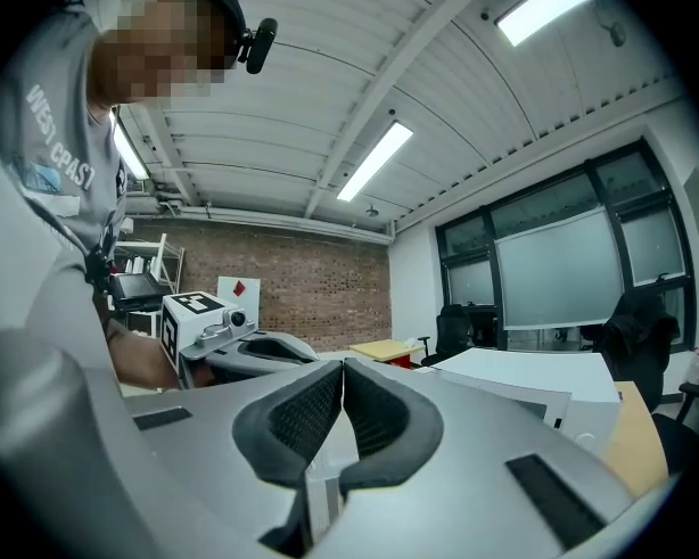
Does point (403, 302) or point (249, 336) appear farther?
point (403, 302)

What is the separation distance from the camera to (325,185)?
2045 mm

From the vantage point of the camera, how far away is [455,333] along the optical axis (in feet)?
7.186

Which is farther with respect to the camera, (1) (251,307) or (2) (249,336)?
(1) (251,307)

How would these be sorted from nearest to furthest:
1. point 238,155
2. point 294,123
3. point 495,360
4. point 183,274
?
1. point 495,360
2. point 294,123
3. point 238,155
4. point 183,274

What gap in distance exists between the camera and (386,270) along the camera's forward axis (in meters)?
3.802

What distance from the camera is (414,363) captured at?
9.497ft

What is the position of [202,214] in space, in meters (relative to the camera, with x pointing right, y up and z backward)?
(-2.260, 0.990, -2.040)

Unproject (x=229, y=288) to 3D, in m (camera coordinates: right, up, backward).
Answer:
(-1.491, -0.120, -1.873)

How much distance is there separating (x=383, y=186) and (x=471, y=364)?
8.473 feet

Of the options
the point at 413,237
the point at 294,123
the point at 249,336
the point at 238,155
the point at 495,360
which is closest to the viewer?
the point at 249,336

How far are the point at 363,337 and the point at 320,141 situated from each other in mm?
3257

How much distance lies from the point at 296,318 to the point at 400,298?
2077 mm

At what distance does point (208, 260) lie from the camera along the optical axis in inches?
89.76

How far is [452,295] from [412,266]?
0.912 metres

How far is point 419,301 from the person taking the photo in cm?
306.4

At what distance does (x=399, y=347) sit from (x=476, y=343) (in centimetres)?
161.0

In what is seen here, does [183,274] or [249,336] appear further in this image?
[183,274]

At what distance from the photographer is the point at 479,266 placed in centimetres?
238.3

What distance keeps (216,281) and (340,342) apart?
238.2 cm

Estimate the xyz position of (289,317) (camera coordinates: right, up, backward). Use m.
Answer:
(-1.004, -0.637, -2.772)

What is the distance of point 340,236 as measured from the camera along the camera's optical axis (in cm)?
320.2

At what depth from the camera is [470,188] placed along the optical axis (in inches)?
80.29
